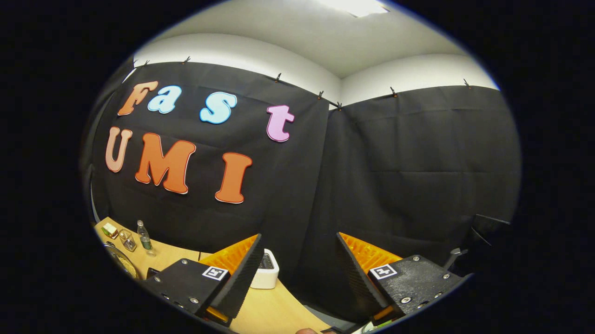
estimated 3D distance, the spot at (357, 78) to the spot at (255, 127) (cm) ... 184
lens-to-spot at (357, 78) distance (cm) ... 161
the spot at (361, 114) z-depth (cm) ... 83
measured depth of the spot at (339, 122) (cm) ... 97
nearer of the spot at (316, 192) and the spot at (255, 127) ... spot at (255, 127)
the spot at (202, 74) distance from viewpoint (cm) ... 58
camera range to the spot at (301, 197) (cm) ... 92
